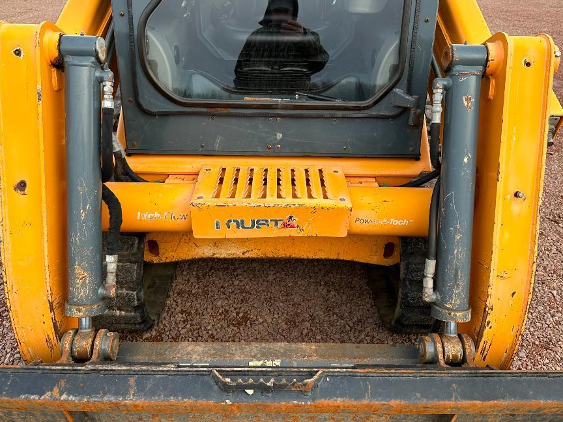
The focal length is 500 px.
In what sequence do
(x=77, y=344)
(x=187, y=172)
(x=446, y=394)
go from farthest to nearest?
1. (x=187, y=172)
2. (x=77, y=344)
3. (x=446, y=394)

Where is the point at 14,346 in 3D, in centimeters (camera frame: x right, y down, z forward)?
(-143, 72, 268)

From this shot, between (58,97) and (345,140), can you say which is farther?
(345,140)

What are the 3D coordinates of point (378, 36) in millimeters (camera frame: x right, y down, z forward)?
(482, -866, 2451)

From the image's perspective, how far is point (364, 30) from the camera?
8.09 ft

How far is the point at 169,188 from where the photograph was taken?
224 cm

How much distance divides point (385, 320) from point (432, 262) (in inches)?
39.1

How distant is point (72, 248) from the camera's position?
1938 mm

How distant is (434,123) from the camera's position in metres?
1.97

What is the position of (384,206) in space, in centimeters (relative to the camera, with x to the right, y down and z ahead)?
(46, -2, 221)

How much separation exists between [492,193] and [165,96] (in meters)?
1.57

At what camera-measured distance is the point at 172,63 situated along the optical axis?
2.47m

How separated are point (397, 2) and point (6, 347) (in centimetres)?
267

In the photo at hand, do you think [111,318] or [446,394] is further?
[111,318]

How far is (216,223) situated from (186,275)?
4.34 feet

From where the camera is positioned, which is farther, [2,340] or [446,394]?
[2,340]

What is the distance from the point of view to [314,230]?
2121 mm

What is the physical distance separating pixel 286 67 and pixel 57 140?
3.72ft

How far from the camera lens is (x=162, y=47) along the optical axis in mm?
2410

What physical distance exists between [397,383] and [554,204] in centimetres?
331

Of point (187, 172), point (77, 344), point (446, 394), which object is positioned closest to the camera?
point (446, 394)

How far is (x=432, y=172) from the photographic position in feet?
7.19

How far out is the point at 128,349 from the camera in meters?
2.06
